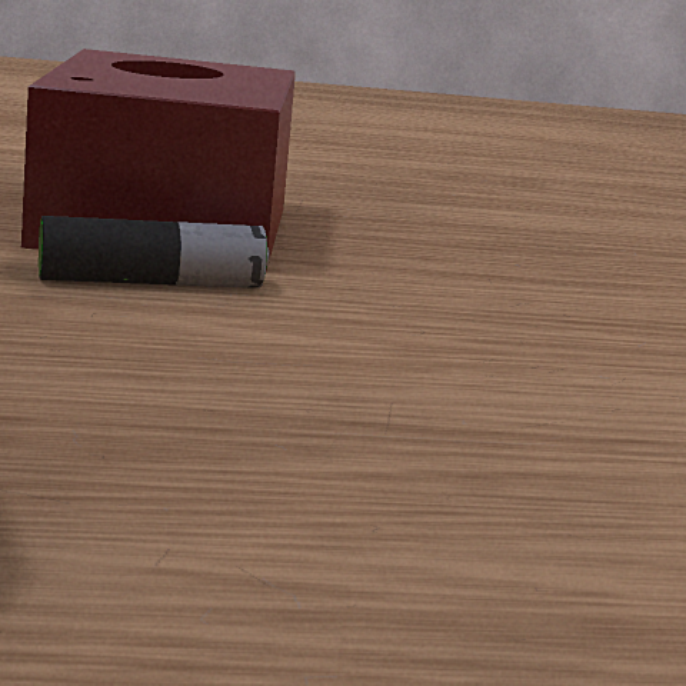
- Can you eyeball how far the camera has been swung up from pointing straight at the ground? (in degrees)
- 74°
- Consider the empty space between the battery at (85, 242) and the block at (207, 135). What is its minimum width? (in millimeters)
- 8 mm
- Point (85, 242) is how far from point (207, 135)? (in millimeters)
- 43 mm
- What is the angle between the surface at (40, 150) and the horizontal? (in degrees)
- 90°
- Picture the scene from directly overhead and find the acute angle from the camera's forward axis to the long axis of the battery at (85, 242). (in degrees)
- 76°
